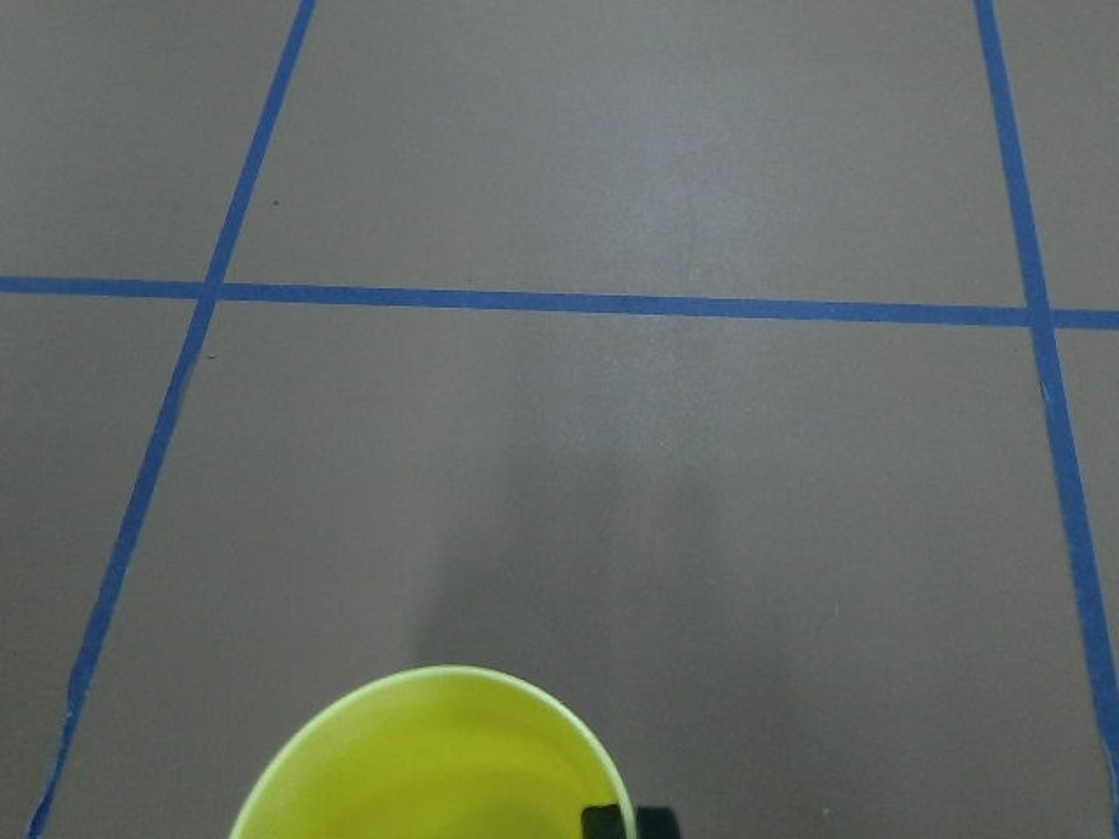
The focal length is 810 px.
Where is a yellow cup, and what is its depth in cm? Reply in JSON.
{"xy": [432, 752], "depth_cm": 21.4}
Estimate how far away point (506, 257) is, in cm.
40.8
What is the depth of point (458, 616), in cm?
33.5
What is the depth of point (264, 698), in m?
0.33
